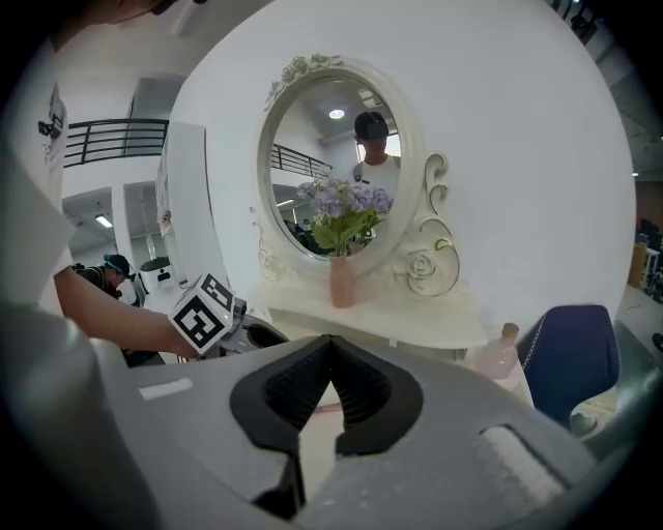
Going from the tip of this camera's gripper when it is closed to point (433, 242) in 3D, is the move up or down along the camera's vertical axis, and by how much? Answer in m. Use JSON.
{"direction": "up", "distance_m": 0.089}

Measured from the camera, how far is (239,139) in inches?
20.85

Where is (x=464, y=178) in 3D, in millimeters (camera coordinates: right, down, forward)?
(288, -177, 254)

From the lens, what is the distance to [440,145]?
257 millimetres

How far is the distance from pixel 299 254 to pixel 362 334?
0.312 meters

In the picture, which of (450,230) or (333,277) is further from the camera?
(333,277)

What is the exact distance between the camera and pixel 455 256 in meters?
0.272

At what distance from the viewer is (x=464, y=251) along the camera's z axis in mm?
292

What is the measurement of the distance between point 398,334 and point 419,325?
0.049 meters

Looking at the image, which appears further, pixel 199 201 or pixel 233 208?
pixel 199 201

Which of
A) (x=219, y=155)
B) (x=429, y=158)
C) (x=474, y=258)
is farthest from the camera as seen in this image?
(x=219, y=155)

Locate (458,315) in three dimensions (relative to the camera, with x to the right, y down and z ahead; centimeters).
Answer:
(25.9, 11.3, 25.8)

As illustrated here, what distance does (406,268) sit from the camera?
0.330m

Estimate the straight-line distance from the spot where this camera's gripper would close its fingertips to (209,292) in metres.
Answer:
0.153

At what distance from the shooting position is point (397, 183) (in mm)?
298

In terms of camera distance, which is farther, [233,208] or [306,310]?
[233,208]

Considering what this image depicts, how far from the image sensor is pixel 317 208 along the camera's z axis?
25.3cm

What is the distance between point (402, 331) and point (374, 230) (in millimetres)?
221

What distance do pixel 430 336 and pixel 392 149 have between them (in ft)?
1.266

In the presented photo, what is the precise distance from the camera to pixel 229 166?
2.032 ft

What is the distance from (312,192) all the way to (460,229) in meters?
0.329

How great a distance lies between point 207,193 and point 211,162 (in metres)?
0.207

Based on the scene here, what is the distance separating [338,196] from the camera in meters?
0.229

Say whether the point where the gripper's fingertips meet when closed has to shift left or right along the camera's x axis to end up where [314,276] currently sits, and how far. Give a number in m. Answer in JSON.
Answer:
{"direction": "left", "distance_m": 0.046}

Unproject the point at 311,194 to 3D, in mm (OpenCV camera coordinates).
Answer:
(-38, -125, 281)

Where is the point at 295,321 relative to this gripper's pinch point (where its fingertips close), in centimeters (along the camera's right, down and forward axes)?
(-11.0, 14.7, 37.7)

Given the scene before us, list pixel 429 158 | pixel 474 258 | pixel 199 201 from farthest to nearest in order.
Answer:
pixel 199 201 > pixel 474 258 > pixel 429 158
